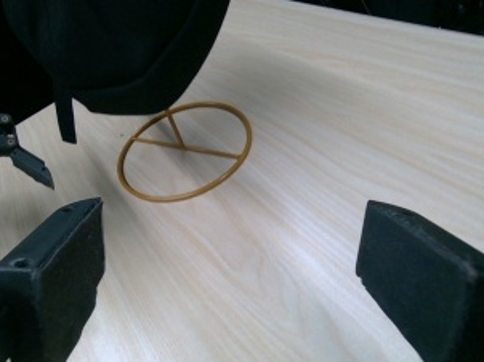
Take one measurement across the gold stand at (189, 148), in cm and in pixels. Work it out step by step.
True size ≈ 15.9 cm
Opposite edges: (121, 183), (248, 120)
Size in pixels = √((248 − 121)² + (183 − 120)²) = 142 px
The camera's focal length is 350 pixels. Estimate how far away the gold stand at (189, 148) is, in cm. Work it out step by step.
Depth = focal length × true size / size in pixels = 350 × 15.9 / 142 = 39.2 cm
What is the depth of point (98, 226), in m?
0.091
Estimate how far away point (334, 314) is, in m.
0.235
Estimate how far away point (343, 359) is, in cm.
21.6
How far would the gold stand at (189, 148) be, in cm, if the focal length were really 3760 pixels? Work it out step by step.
Depth = focal length × true size / size in pixels = 3760 × 15.9 / 142 = 421.0 cm
